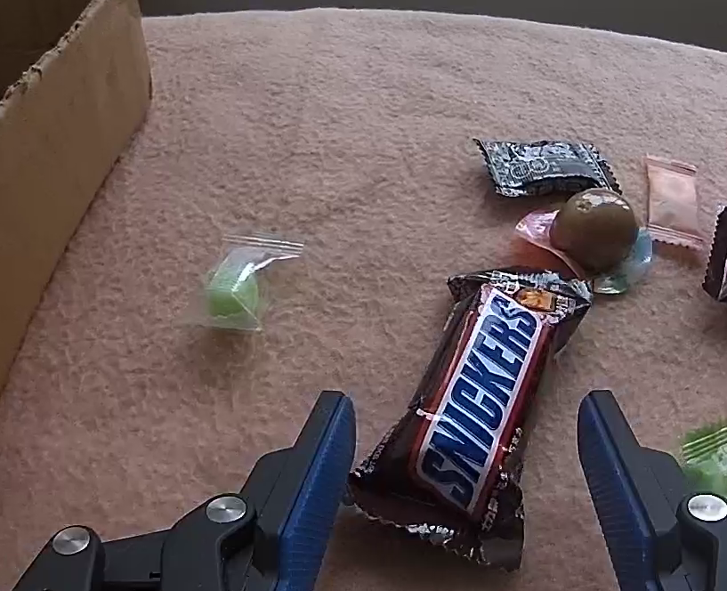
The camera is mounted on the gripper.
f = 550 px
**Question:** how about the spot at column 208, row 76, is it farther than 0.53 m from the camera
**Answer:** no

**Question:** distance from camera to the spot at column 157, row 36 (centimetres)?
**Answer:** Its depth is about 23.7 cm.

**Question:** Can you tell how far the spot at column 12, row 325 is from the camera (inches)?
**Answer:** It's about 5.3 in away.

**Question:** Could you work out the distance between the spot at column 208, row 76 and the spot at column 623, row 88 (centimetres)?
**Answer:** I'd say 19.0 cm.

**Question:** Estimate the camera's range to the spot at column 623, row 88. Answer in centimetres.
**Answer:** The camera is 22.4 cm from the spot at column 623, row 88.

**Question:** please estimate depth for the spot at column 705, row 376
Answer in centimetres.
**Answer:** Approximately 14.0 cm.

